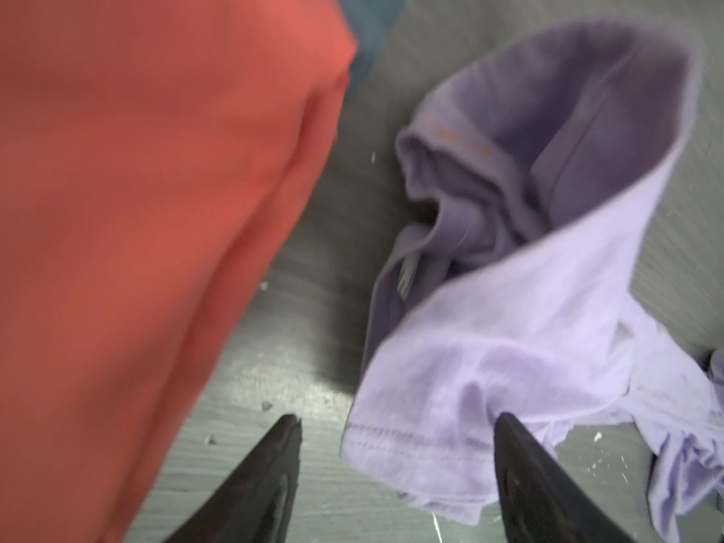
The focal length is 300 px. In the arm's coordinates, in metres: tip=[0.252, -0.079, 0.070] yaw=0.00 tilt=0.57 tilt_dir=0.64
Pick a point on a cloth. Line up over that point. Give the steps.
Cloth: pixel (143, 129)
Where the gripper would land: (333, 355)
Gap right in the image ≈ -0.056 m
Gap up in the image ≈ 0.081 m
Image right, in the arm's axes = (cos(yaw), sin(yaw)) = (cos(0.00), sin(0.00)) = (1.000, 0.000)
Image up, in the arm's axes = (-sin(yaw), cos(yaw)) = (0.000, 1.000)
Move = gap right × image right + gap up × image up = -0.056 × (1.000, 0.000) + 0.081 × (0.000, 1.000) = (-0.056, 0.081) m
New position = tip + move = (0.252, -0.079) + (-0.056, 0.081) = (0.196, 0.002) m
Distance to move = √((-0.056)² + 0.081²) = 0.098 m
Lined up before the move (within 0.02 m)? 0.098 ≥ 0.02, so no
